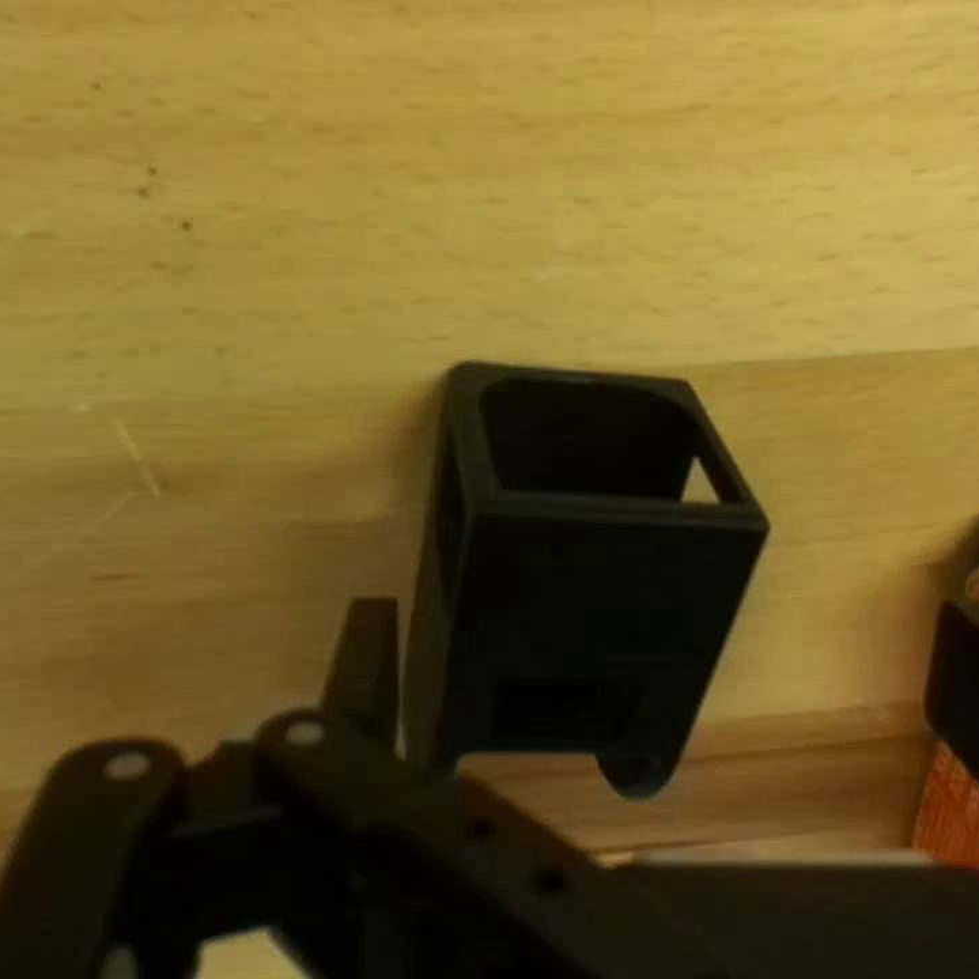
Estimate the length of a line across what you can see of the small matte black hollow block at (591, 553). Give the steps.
Physical span ≈ 6.6 cm
Endpoints: (564, 751), (617, 375)
Span in pixels = √((617 − 564)² + (751 − 375)²) = 380 px
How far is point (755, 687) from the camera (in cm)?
23.4
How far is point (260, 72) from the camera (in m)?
0.144
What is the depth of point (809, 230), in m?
0.168
